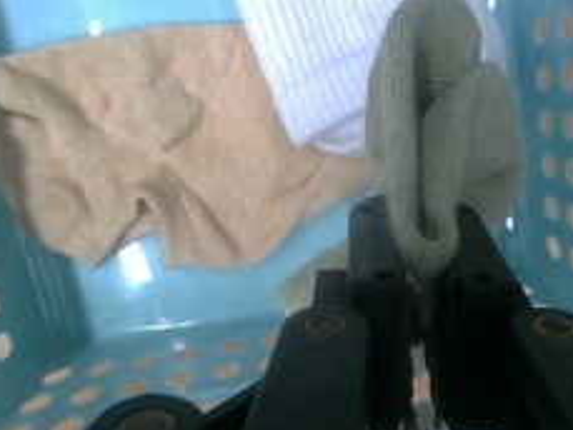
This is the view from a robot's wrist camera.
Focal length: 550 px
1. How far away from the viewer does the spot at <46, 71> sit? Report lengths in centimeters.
I'd say 18.9 cm.
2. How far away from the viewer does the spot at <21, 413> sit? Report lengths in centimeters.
I'd say 18.0 cm.
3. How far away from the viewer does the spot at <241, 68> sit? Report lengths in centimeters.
I'd say 18.7 cm.
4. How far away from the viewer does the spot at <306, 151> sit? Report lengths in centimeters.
I'd say 18.8 cm.
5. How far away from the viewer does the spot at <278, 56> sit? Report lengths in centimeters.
I'd say 17.4 cm.
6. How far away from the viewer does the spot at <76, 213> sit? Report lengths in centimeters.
I'd say 19.5 cm.
